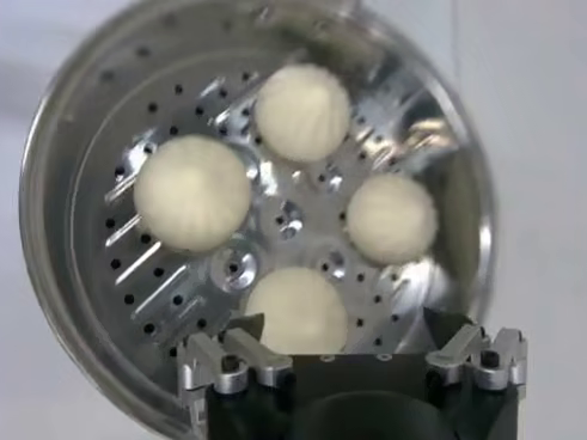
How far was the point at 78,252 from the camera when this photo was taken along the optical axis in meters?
0.264

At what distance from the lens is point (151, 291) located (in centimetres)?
27.3

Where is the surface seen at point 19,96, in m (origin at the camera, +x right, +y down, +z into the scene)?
(-0.274, -0.124, 0.421)

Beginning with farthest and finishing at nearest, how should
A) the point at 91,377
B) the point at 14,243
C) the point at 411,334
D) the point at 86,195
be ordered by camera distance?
the point at 14,243 > the point at 411,334 > the point at 86,195 > the point at 91,377

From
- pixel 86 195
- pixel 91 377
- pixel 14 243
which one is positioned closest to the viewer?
pixel 91 377

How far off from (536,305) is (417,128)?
0.266 m

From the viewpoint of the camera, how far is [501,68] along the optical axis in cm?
52.1

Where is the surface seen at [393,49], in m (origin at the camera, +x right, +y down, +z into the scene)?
(0.076, -0.129, 0.294)

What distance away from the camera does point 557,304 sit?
0.414 metres

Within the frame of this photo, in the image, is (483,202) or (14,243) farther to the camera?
(14,243)

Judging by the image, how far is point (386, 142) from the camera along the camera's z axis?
1.096 ft

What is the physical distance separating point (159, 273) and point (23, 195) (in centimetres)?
9.8

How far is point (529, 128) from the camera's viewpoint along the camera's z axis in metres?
0.478

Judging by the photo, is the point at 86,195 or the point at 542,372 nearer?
the point at 86,195

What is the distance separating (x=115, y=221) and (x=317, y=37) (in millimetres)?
201

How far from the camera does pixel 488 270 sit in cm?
27.2

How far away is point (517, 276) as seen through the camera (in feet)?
1.452

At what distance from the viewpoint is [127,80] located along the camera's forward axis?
0.925 ft

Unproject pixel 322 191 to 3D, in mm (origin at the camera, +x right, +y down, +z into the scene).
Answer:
(24, -23, 320)

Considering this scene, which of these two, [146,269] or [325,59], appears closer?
[146,269]

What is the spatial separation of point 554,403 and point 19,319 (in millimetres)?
540

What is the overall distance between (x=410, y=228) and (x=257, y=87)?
16.8cm

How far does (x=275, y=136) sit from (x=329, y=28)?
0.297ft
